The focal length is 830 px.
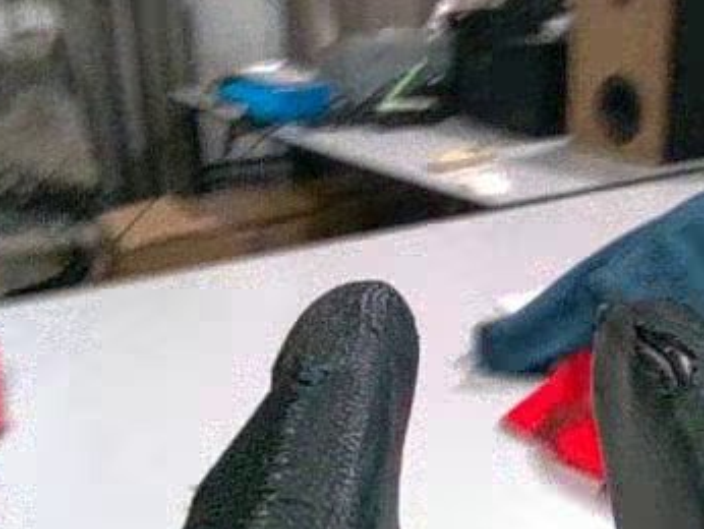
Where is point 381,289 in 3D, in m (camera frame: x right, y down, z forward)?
(0.004, 0.003, 0.097)

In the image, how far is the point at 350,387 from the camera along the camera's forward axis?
2.97 inches

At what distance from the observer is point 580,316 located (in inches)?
23.17

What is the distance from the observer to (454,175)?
117.6 cm

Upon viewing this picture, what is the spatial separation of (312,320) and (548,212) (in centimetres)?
92.7

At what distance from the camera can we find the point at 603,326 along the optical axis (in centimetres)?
9.7

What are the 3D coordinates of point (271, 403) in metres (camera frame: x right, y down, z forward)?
(-0.007, 0.013, 0.075)

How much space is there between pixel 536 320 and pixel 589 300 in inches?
1.61

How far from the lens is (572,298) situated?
0.595 m

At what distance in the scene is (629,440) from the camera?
3.34 inches

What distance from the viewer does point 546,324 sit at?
0.596 metres

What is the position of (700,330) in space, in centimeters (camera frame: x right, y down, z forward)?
(3.6, 0.7, 8.2)

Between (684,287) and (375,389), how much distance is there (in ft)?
1.667

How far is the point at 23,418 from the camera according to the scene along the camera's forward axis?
596mm

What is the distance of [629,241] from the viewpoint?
62.2 centimetres
